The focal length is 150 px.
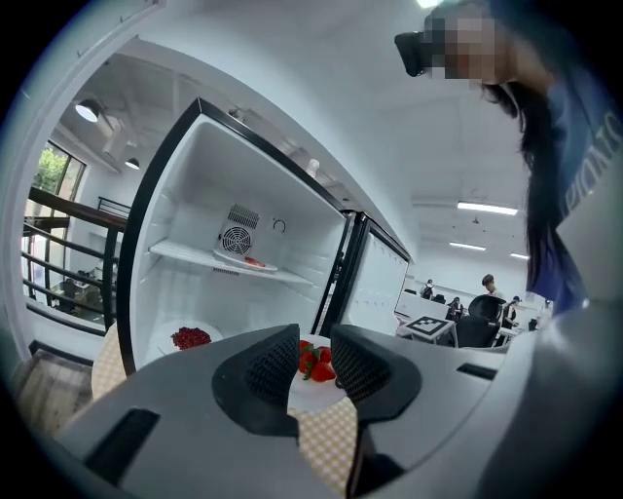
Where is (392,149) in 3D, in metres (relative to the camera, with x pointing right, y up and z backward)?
(1.449, 1.857, -2.164)

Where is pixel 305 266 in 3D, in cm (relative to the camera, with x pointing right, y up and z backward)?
(-2.2, -4.3, -41.6)

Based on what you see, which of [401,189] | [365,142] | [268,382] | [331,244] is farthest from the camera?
[401,189]

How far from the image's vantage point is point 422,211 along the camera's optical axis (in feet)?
11.348

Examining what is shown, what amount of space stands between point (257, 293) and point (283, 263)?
13.1 cm

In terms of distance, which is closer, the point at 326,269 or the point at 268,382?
the point at 268,382

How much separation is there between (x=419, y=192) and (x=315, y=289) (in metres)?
4.042

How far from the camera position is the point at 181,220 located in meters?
0.269

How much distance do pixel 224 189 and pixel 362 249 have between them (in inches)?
14.71

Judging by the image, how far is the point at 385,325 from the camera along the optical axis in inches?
19.18

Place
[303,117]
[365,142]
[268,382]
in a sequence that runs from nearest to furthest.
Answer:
[268,382]
[303,117]
[365,142]

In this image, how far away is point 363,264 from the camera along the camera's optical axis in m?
0.362

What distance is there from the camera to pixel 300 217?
1.342 feet

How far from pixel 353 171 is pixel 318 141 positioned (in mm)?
597

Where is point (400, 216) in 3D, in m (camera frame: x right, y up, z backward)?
(1.925, 0.766, -2.913)

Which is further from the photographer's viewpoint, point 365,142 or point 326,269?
point 365,142

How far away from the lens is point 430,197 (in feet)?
9.803

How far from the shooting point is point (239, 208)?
0.366 m

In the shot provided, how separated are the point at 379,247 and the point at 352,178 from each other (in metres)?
1.482

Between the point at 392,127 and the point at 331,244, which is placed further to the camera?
the point at 392,127

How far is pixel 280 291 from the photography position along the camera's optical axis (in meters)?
0.454

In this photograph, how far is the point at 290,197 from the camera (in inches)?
12.08

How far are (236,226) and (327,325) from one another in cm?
35.1
